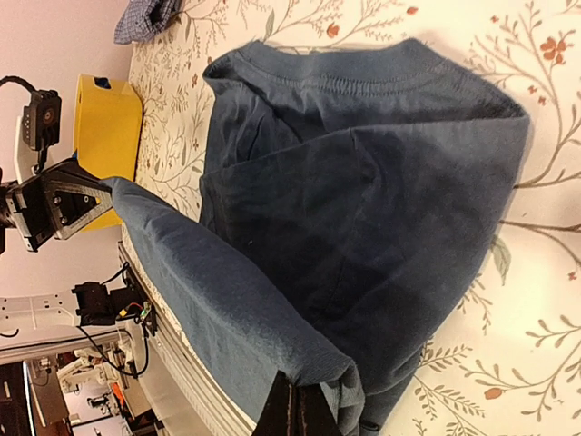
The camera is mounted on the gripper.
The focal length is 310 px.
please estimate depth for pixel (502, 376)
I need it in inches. ~4.7 in
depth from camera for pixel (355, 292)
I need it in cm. ~17.4 cm
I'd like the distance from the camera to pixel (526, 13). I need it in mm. ~93 mm
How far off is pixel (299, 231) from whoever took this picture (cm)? ~20.5 cm
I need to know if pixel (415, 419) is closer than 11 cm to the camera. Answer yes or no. no
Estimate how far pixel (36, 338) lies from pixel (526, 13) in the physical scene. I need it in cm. ~107.3 cm
